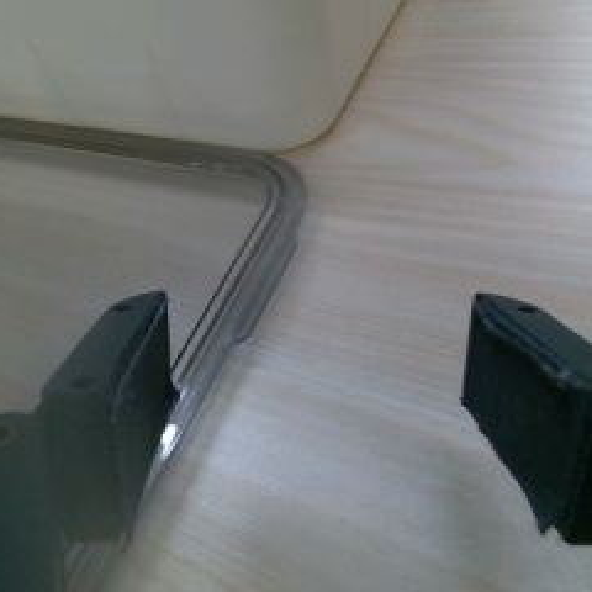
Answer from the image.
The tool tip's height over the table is 0.038 m.
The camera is 0.133 m above the table.
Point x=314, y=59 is 0.036 m above the table.
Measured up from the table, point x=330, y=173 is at 0.000 m.
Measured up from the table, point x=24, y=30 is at 0.052 m.
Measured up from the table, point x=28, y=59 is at 0.039 m.
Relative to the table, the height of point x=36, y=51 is 0.043 m.
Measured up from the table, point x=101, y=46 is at 0.046 m.
